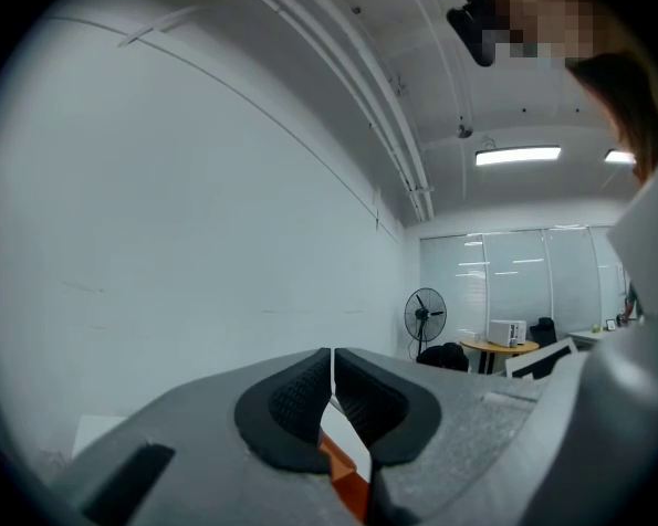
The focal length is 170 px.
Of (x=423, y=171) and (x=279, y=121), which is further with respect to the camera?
(x=423, y=171)

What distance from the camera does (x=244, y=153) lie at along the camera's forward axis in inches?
27.22

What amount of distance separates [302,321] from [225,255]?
0.55 metres

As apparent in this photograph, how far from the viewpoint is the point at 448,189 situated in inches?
107.52

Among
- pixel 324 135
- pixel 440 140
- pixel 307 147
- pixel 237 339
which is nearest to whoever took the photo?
pixel 237 339

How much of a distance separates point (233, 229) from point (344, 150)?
1410 mm

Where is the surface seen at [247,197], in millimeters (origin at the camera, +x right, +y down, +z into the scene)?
(-381, -309, 711)

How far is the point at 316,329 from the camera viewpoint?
1.01 metres

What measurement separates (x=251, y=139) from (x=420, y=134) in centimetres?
280.5

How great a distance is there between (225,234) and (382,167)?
260.5 cm

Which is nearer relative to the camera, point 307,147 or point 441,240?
point 307,147

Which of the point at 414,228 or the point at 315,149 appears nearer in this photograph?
the point at 315,149

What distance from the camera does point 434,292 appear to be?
231.6 cm

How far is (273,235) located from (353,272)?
2.679 feet

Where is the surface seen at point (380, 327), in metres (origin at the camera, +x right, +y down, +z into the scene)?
(0.634, 0.790, 1.898)

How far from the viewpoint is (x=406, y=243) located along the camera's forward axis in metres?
3.05

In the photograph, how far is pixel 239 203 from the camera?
2.230ft

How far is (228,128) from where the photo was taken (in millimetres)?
608

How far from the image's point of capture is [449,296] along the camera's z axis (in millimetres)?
2440

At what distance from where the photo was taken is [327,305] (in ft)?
3.70

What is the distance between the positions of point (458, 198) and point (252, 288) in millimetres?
3649

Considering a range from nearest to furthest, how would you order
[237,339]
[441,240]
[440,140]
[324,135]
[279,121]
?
1. [237,339]
2. [279,121]
3. [324,135]
4. [440,140]
5. [441,240]

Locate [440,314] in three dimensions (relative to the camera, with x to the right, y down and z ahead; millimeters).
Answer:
(1726, 788, 2218)
